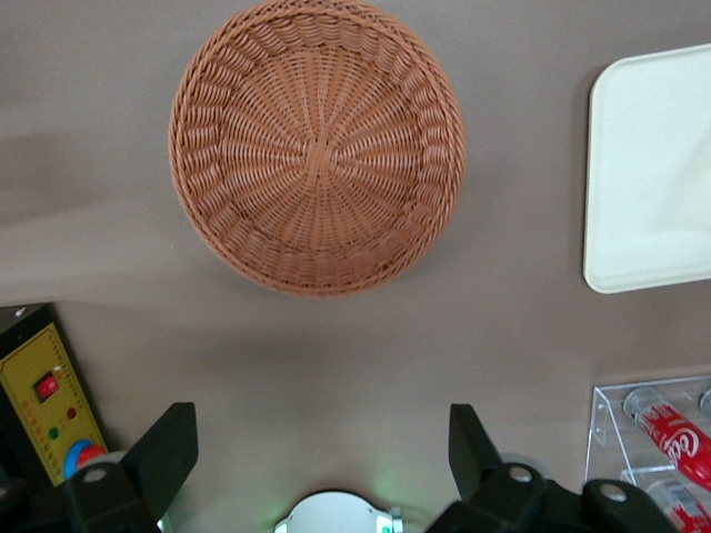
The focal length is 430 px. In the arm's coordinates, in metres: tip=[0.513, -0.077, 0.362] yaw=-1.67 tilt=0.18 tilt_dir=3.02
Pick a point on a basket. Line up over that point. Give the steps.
Basket: at (316, 146)
Where the gripper would land: (346, 213)
Gap right in the picture: about -0.031 m
Gap up in the picture: about 0.075 m
Picture right, in the arm's axes = (cos(yaw), sin(yaw)) = (cos(-1.67), sin(-1.67)) = (-0.099, -0.995)
Picture up, in the arm's axes = (-sin(yaw), cos(yaw)) = (0.995, -0.099)
Move = gap right * picture right + gap up * picture up = -0.031 * (-0.099, -0.995) + 0.075 * (0.995, -0.099) = (0.078, 0.023) m
Target = tip + move = (0.513, -0.077) + (0.078, 0.023) = (0.591, -0.054) m
Distance to move = sqrt(0.078^2 + 0.023^2) = 0.081 m
Lined up before the move (within 0.02 m)? 0.081 >= 0.02, so no
